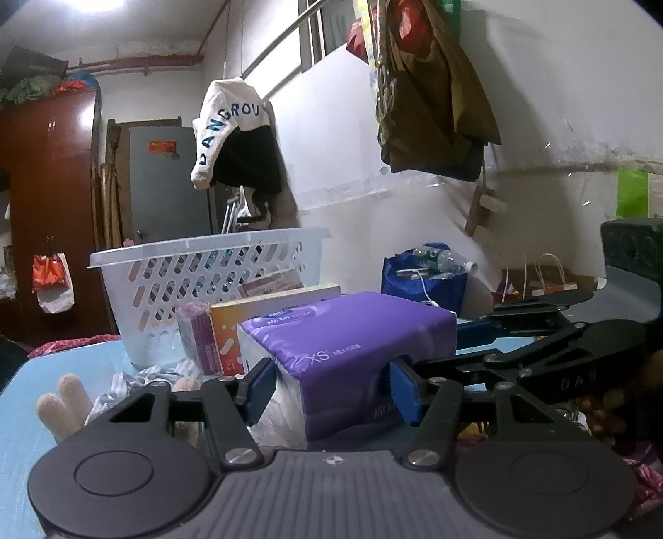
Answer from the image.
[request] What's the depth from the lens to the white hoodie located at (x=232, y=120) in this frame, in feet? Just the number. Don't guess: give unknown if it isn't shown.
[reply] 3.9
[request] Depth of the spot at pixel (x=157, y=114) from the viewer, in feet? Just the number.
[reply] 7.3
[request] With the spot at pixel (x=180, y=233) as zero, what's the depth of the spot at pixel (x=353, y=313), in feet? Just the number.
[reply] -7.4
